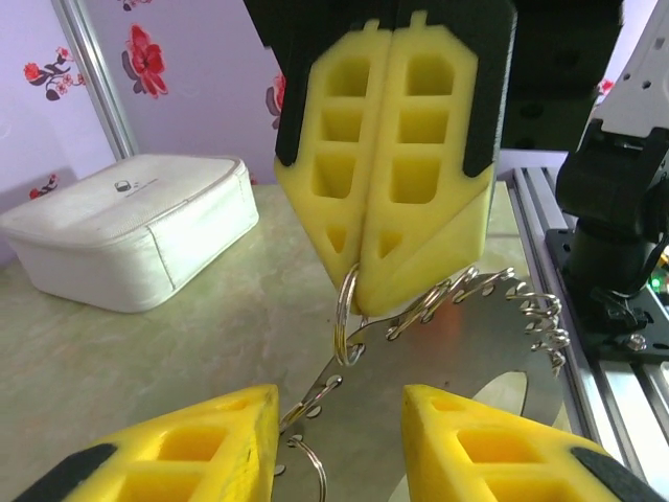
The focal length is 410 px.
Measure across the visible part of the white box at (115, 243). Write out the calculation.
Actual size ≈ 29.3 cm
Opposite edges: (31, 280), (250, 185)
Size in pixels = √((250 − 31)² + (280 − 185)²) = 239 px
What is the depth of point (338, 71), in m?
0.100
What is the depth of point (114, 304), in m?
0.450
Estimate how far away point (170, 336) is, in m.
0.414
